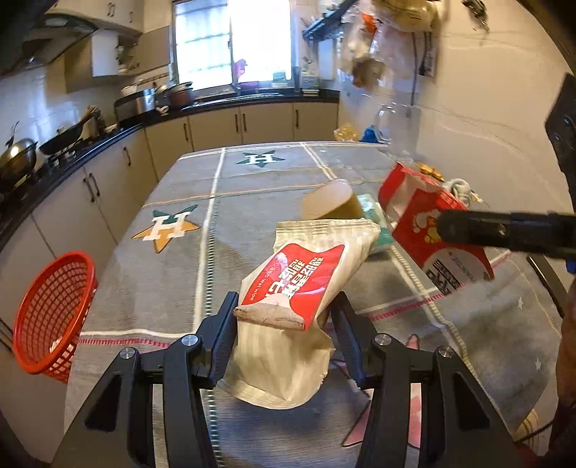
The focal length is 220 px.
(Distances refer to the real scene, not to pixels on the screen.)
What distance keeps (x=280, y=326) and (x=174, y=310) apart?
0.14 m

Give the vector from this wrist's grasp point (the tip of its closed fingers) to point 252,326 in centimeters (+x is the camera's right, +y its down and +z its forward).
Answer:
(-1.5, 0.3, -4.1)

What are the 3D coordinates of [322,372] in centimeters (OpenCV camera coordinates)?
(1.6, 5.8, 8.2)

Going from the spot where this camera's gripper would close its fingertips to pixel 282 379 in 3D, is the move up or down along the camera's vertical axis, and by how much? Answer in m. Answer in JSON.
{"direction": "down", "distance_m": 0.023}

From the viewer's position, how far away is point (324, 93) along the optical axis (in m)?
1.52

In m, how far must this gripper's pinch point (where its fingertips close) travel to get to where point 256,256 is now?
0.11

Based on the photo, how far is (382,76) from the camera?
2.530ft

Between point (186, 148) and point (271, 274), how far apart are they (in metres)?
1.62

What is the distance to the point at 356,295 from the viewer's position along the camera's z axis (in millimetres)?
192

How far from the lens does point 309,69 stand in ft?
4.88

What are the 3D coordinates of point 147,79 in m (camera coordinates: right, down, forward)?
(-1.273, -1.470, 1.318)

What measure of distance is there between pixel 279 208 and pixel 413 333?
0.23 meters

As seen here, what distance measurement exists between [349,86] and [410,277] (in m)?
1.40

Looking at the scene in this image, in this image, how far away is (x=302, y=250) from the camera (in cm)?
12.3

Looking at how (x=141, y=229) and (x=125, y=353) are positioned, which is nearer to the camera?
(x=125, y=353)

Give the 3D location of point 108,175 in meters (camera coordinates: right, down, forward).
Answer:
(-0.950, -0.343, 0.859)

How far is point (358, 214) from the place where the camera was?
22.5 centimetres

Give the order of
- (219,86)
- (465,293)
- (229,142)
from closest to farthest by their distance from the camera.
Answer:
(465,293), (229,142), (219,86)

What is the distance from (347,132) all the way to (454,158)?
55.9 centimetres

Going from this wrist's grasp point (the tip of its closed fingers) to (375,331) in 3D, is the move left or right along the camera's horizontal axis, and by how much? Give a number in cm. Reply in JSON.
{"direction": "right", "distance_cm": 3.8}

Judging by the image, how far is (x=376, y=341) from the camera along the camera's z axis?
7.4 cm

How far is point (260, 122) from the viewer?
1.38 metres

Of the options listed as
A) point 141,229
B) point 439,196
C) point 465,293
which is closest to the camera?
point 439,196

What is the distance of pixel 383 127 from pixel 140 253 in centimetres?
60.4

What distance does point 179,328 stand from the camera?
161 mm

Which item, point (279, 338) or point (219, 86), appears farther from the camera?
point (219, 86)

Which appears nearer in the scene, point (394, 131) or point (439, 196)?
point (439, 196)
